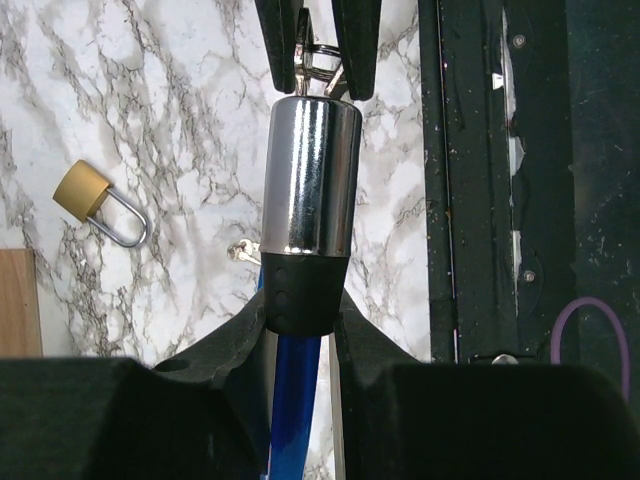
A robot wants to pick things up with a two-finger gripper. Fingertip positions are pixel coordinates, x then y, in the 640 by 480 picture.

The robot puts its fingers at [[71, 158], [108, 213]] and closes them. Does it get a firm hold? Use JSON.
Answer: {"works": true}

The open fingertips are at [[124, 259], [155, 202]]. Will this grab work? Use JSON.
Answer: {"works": false, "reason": "slips"}

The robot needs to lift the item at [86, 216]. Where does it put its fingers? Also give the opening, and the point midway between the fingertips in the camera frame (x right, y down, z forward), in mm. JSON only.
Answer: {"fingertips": [[87, 236], [124, 187]], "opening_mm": 75, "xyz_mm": [-251, -38, 449]}

